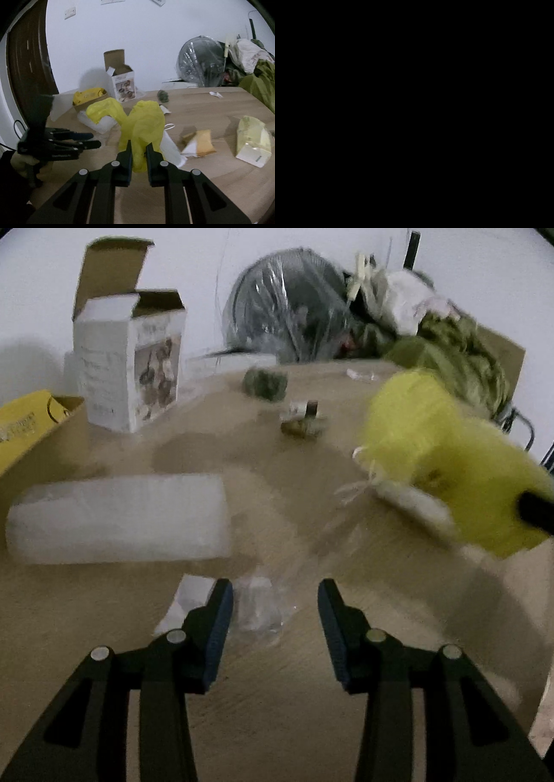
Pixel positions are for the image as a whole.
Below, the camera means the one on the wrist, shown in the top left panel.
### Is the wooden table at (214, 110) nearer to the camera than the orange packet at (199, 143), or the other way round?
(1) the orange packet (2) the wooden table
1

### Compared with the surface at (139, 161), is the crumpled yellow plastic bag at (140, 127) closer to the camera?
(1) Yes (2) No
2

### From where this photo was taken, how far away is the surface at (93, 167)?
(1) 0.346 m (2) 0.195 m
2

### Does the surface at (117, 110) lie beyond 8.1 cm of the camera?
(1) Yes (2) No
1

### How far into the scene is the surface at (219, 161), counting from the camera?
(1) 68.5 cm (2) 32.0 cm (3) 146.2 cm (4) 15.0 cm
4

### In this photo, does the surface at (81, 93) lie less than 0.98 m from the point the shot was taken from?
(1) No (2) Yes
2

